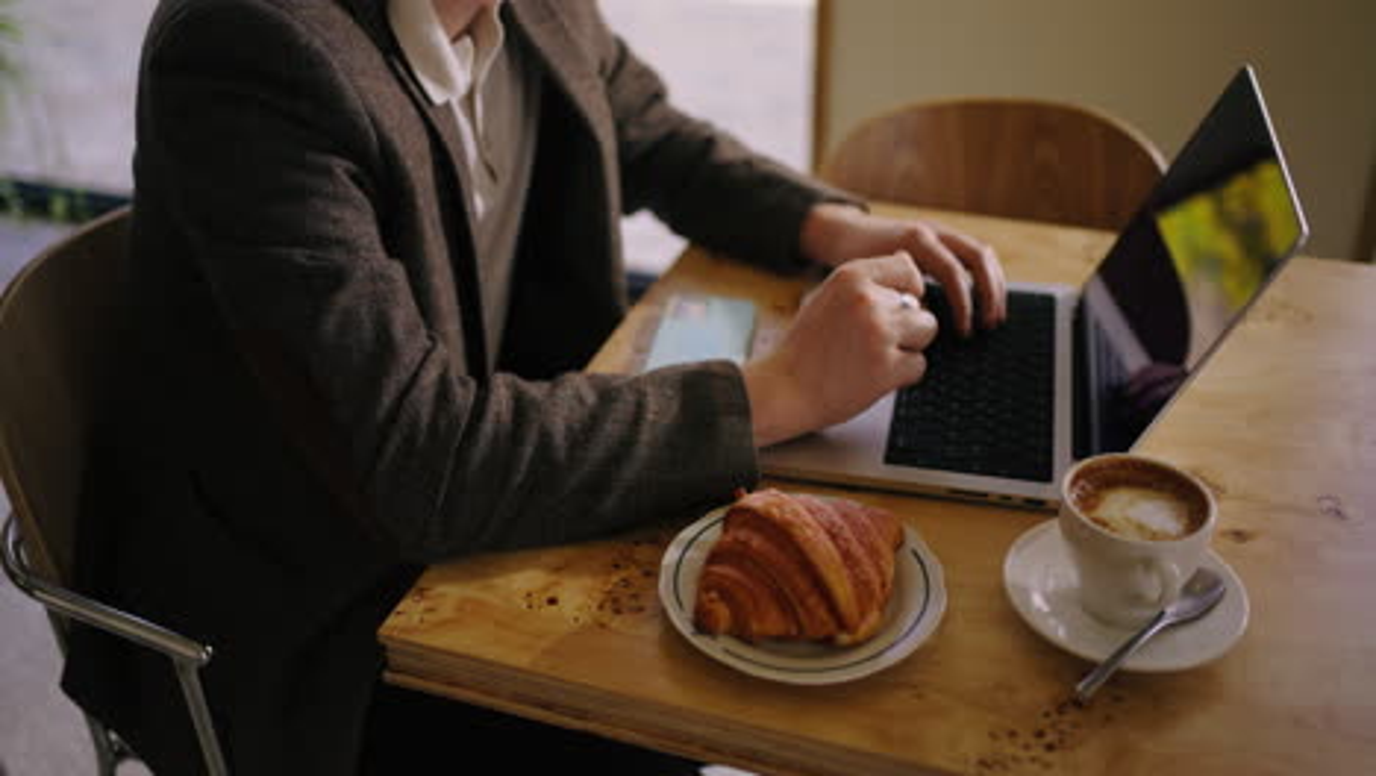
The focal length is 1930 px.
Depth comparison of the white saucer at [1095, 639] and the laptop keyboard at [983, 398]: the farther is the laptop keyboard.
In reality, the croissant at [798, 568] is 11.7 cm wide.
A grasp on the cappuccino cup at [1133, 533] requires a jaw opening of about 9.8 cm.
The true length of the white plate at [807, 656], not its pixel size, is 16.4 cm.
